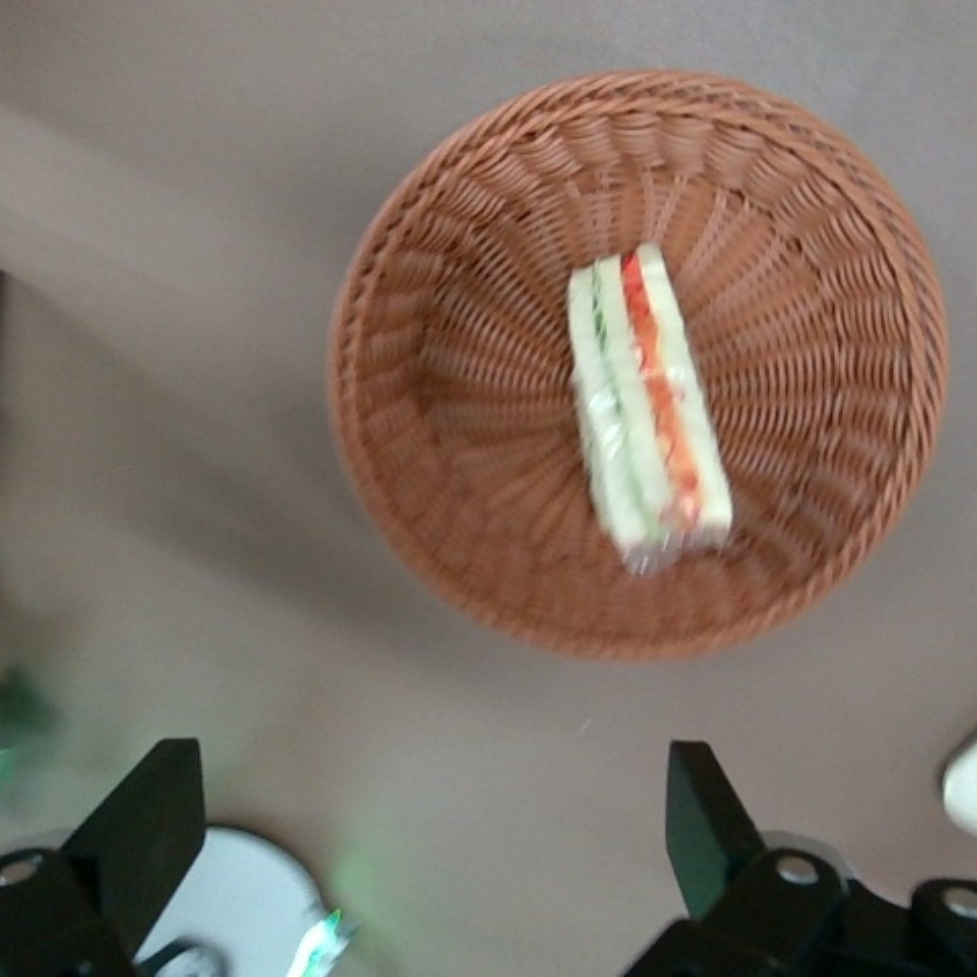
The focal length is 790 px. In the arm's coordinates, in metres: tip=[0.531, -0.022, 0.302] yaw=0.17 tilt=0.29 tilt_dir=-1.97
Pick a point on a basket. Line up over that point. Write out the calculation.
Basket: at (454, 509)
Spot straight below the gripper: (559, 384)
Gap right in the image ≈ -0.058 m
Gap up in the image ≈ -0.073 m
Image right, in the arm's axes = (cos(yaw), sin(yaw)) = (cos(0.17), sin(0.17)) = (0.986, 0.169)
Image up, in the arm's axes = (-sin(yaw), cos(yaw)) = (-0.169, 0.986)
Move = gap right × image right + gap up × image up = -0.058 × (0.986, 0.169) + (-0.073) × (-0.169, 0.986) = (-0.045, -0.082) m
Goal = tip + move = (0.531, -0.022) + (-0.045, -0.082) = (0.486, -0.104) m
Length of the move = √((-0.045)² + (-0.082)²) = 0.094 m
Lined up already (within 0.02 m)? 0.094 ≥ 0.02, so no
